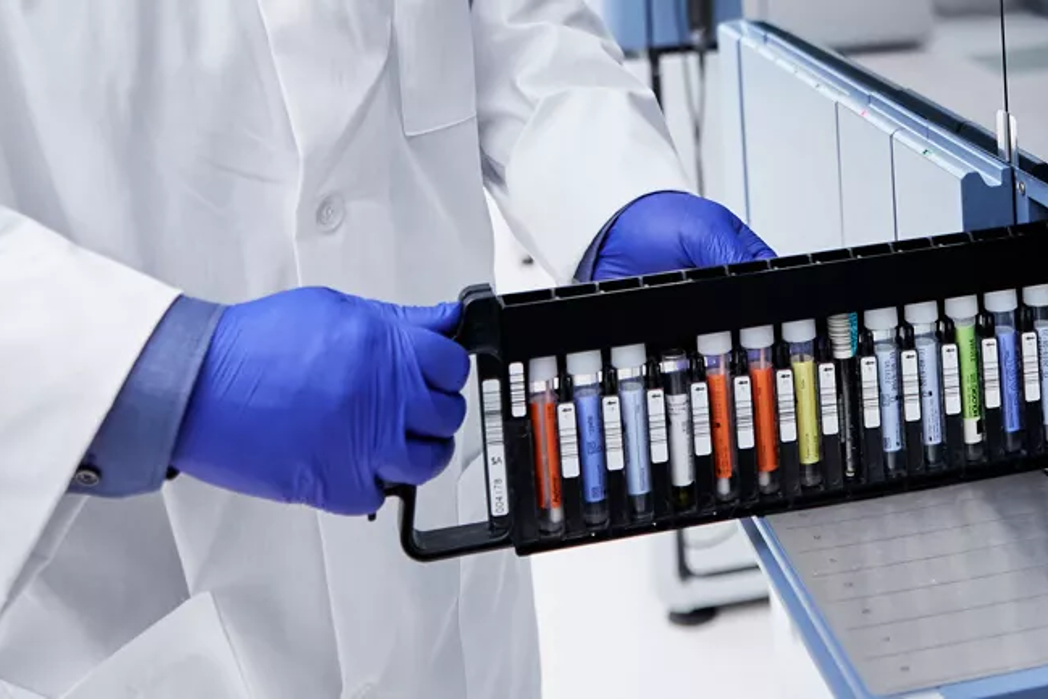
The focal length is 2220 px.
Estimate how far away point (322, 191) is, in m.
1.18
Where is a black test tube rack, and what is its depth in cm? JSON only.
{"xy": [737, 309], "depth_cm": 106.5}
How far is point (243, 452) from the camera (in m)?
1.01
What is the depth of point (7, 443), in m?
1.00
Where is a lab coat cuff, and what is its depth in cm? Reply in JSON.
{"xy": [149, 407], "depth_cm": 100.5}
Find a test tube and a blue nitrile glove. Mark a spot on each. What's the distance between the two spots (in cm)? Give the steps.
Test tube: at (548, 435), depth ≈ 106.4 cm
Blue nitrile glove: at (325, 399), depth ≈ 100.9 cm
Offset across the image ≈ 9.8 cm
Depth offset = 106.4 - 100.9 = 5.5 cm
Total distance = sqrt(offset across the image^2 + depth offset^2) = sqrt(9.8^2 + 5.5^2) = 11.2 cm
